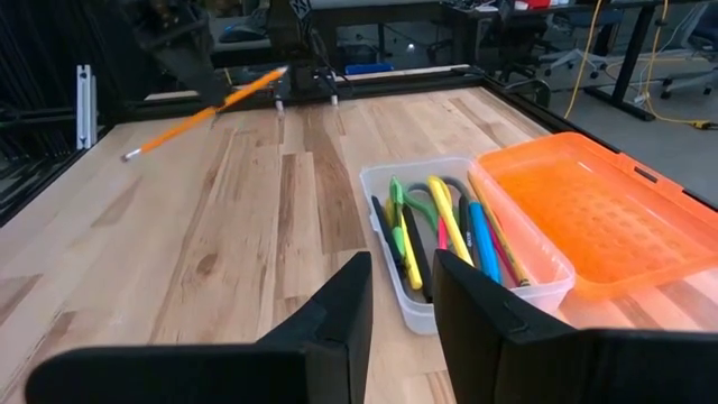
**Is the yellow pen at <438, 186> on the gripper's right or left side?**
Right

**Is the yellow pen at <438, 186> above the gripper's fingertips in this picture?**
Yes

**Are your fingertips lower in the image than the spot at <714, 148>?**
Yes

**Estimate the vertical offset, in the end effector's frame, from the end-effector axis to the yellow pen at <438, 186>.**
Down: 0.060 metres

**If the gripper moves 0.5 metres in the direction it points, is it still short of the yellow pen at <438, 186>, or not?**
No

